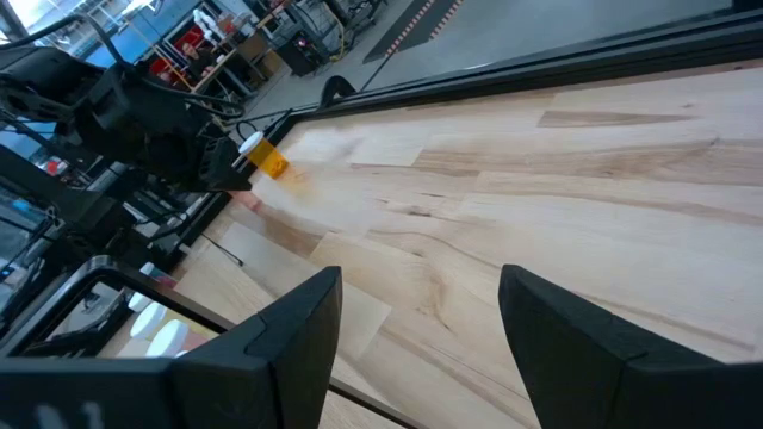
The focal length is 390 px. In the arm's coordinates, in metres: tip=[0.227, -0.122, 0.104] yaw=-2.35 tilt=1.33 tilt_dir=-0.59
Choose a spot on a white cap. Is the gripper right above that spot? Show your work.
White cap: pixel (165, 347)
Spot straight below the gripper: (569, 425)
Offset right in the image ≈ -0.216 m
Offset up in the image ≈ 0.073 m
Image right, in the arm's axes = (cos(yaw), sin(yaw)) = (cos(-2.35), sin(-2.35)) = (-0.703, -0.711)
Image up, in the arm's axes = (-sin(yaw), cos(yaw)) = (0.711, -0.703)
Move = offset right × image right + offset up × image up = -0.216 × (-0.703, -0.711) + 0.073 × (0.711, -0.703) = (0.204, 0.102) m
New position = tip + move = (0.227, -0.122) + (0.204, 0.102) = (0.431, -0.020) m
Length of the move = √(0.204² + 0.102²) = 0.228 m
Lined up (within 0.02 m)? 0.228 ≥ 0.02, so no
